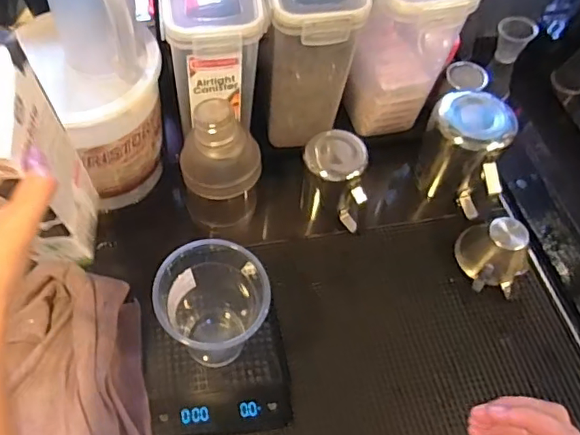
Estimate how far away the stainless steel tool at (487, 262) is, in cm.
57.6
